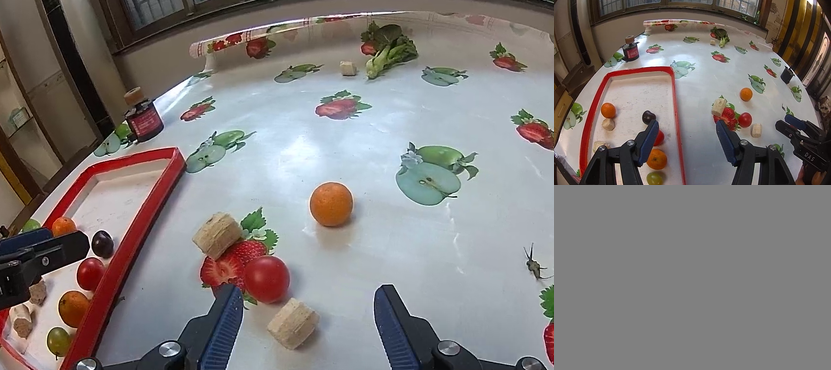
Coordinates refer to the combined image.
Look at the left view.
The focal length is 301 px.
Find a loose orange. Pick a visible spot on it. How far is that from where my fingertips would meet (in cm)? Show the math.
Where the fingertips would meet: pixel (309, 296), depth ≈ 12.9 cm
Loose orange: pixel (330, 204), depth ≈ 22.7 cm
Forward = object depth − fingertip depth = 22.7 − 12.9 = 9.8 cm
Right of the fingertips ≈ 1.7 cm
Down from the fingertips ≈ -4.4 cm
Distance = √(forward² + right² + down²) = √(9.8² + 1.7² + (-4.4)²) = 10.9 cm
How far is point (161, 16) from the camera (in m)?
1.586
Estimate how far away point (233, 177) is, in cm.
31.8
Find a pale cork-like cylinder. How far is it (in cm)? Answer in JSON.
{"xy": [294, 323], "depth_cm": 16.7}
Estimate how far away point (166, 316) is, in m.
0.209
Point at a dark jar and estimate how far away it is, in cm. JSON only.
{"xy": [143, 119], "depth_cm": 43.7}
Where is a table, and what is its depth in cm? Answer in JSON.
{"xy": [395, 150], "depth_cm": 29.6}
